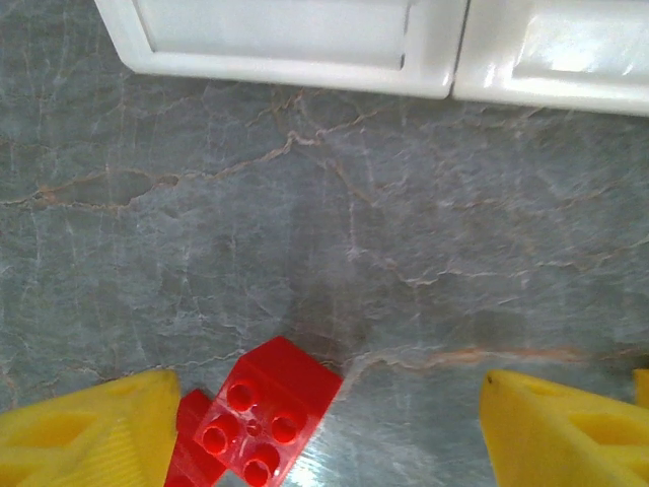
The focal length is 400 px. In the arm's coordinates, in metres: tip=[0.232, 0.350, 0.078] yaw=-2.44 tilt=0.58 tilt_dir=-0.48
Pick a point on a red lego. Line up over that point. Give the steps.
Red lego: at (255, 420)
Spot straight below the gripper: (367, 343)
Offset right in the picture ≈ -0.028 m
Offset up in the picture ≈ -0.018 m
Picture right, in the arm's axes = (cos(yaw), sin(yaw)) = (cos(-2.44), sin(-2.44)) = (-0.764, -0.645)
Picture up, in the arm's axes = (-sin(yaw), cos(yaw)) = (0.645, -0.764)
Move = offset right × picture right + offset up × picture up = -0.028 × (-0.764, -0.645) + (-0.018) × (0.645, -0.764) = (0.010, 0.032) m
New position = tip + move = (0.232, 0.350) + (0.010, 0.032) = (0.242, 0.382) m
Distance to move = √(0.010² + 0.032²) = 0.034 m
Lined up before the move (within 0.02 m)? 0.034 ≥ 0.02, so no
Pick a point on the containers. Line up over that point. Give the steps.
Containers: at (436, 76)
Spot straight below the gripper: (367, 343)
Offset right in the picture ≈ 0.027 m
Offset up in the picture ≈ 0.087 m
Picture right, in the arm's axes = (cos(yaw), sin(yaw)) = (cos(-2.44), sin(-2.44)) = (-0.764, -0.645)
Picture up, in the arm's axes = (-sin(yaw), cos(yaw)) = (0.645, -0.764)
Move = offset right × picture right + offset up × picture up = 0.027 × (-0.764, -0.645) + 0.087 × (0.645, -0.764) = (0.035, -0.084) m
New position = tip + move = (0.232, 0.350) + (0.035, -0.084) = (0.267, 0.266) m
Distance to move = √(0.035² + (-0.084)²) = 0.091 m
Lined up before the move (within 0.02 m)? 0.091 ≥ 0.02, so no
